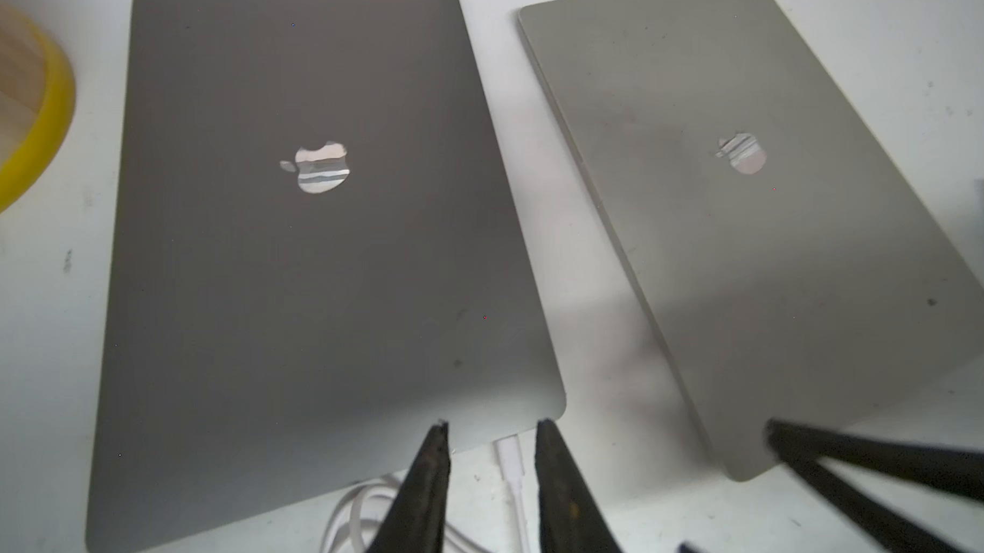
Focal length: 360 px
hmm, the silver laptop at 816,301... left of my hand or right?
right
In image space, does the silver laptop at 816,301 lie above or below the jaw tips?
above
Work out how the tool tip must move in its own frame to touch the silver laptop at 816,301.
right 19.0 cm; down 4.0 cm; forward 10.8 cm
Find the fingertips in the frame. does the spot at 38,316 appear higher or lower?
higher
